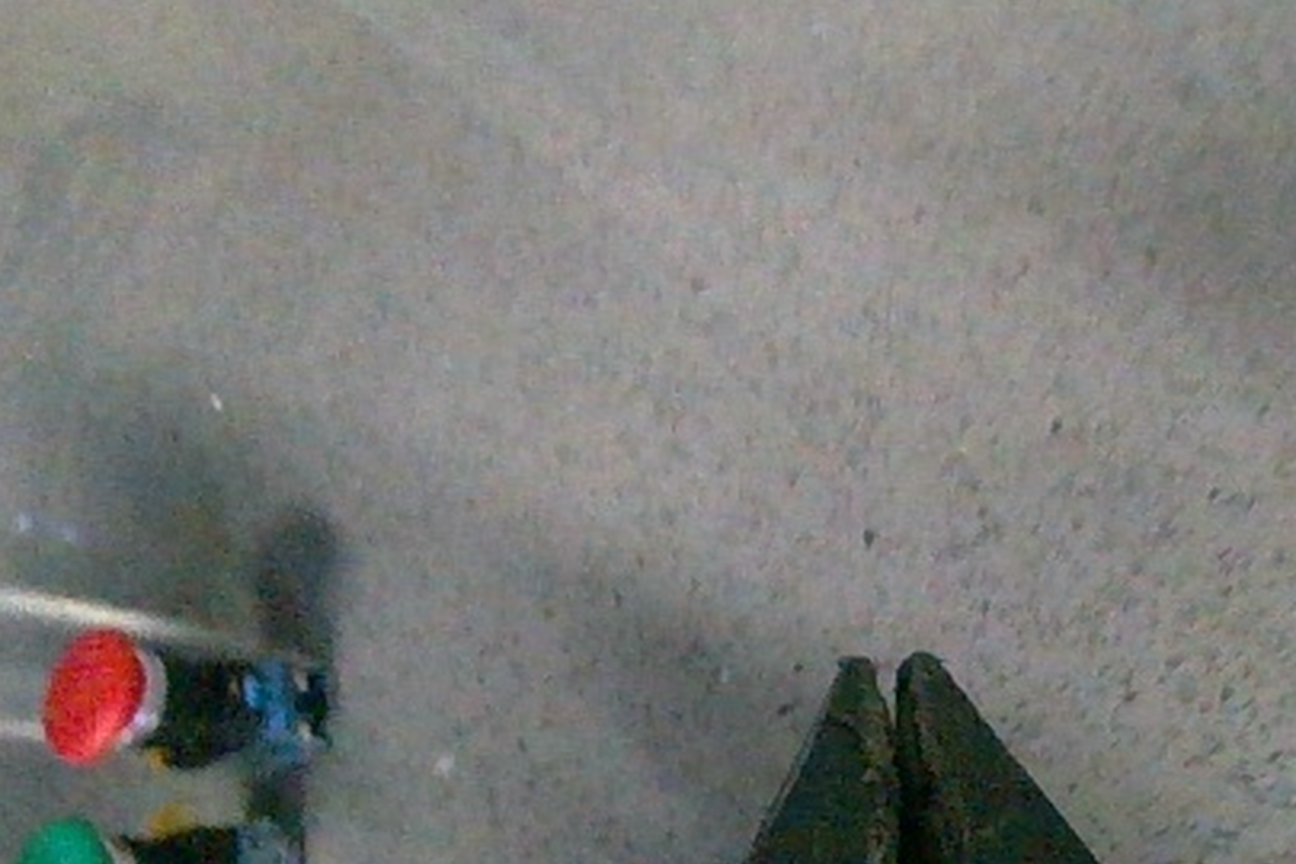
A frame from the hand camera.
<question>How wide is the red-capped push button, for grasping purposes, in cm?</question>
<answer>approximately 3.1 cm</answer>
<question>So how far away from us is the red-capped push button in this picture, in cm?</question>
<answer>approximately 35.1 cm</answer>
